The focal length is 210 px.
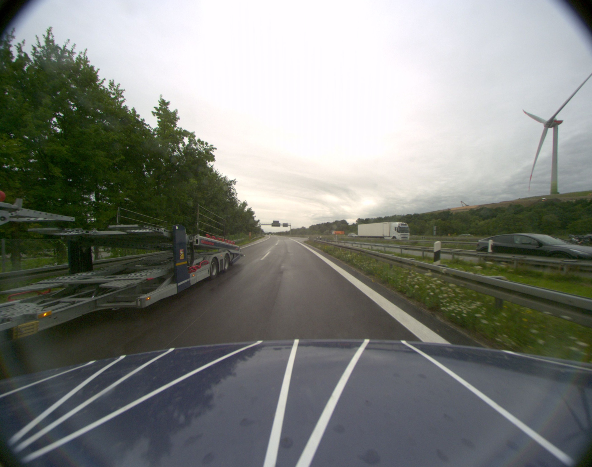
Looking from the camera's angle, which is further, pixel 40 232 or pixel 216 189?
pixel 216 189

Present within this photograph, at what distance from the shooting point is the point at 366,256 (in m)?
9.35

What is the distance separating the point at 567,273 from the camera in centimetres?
671

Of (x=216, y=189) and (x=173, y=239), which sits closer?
(x=173, y=239)

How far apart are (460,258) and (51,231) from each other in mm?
13664

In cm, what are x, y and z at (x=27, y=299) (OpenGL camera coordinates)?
(-500, -117, -385)

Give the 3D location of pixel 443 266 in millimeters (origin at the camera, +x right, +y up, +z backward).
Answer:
(7657, -1588, -10842)

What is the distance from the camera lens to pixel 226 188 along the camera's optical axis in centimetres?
3214

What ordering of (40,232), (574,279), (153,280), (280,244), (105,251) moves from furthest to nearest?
(280,244) → (574,279) → (105,251) → (153,280) → (40,232)

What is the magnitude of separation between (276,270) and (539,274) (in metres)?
10.5

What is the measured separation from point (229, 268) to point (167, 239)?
14.0 feet

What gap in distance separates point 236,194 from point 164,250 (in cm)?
3107

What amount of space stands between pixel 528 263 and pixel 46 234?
1292 cm

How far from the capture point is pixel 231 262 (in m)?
9.64

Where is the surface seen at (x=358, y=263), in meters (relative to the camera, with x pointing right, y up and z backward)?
(2.82, -1.26, -9.59)

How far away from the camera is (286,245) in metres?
27.9

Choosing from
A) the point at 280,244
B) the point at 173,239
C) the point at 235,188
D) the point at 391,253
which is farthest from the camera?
the point at 235,188

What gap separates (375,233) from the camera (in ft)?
156

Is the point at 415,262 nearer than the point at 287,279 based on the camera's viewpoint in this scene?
No

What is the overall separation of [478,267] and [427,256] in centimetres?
307

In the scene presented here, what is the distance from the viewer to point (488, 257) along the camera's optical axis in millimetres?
9372

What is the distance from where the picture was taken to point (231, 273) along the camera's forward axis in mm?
9025

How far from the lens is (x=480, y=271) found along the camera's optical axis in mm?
9093
